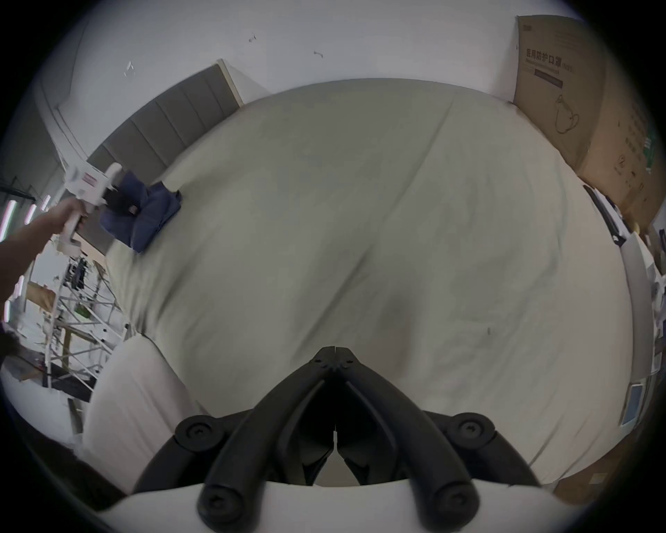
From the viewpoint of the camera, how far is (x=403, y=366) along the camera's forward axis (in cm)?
13.7

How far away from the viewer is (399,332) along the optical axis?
5.91 inches

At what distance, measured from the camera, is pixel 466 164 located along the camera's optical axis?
0.222 meters

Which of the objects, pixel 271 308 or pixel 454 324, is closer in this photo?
pixel 454 324

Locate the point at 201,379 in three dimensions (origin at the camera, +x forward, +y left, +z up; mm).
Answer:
(160, 142, -123)

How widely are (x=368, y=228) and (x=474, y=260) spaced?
0.113 meters

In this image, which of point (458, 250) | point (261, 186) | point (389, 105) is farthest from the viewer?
point (389, 105)

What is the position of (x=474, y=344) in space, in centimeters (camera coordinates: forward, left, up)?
(13.0, -11.8, -6.5)

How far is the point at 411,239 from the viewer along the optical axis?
0.605ft

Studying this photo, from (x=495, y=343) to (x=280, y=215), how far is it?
270 mm

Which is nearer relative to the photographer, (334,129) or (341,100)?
(334,129)

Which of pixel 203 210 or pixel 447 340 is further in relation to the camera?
pixel 203 210

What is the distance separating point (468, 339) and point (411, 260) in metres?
0.088

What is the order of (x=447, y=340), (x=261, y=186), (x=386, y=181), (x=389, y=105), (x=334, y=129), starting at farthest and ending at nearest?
1. (x=389, y=105)
2. (x=334, y=129)
3. (x=261, y=186)
4. (x=386, y=181)
5. (x=447, y=340)

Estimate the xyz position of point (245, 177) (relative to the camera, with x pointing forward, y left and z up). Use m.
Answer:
(0.313, 0.159, 0.163)

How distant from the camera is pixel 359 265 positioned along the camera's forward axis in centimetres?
18.4

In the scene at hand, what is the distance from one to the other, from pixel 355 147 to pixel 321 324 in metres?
0.273

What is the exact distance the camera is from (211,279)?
217 millimetres

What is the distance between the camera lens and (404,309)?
0.157m

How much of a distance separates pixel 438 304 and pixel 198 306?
0.260 metres

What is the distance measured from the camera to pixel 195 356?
0.573 feet

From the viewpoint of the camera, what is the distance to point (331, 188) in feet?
0.794

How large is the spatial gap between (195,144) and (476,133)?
1.057 m
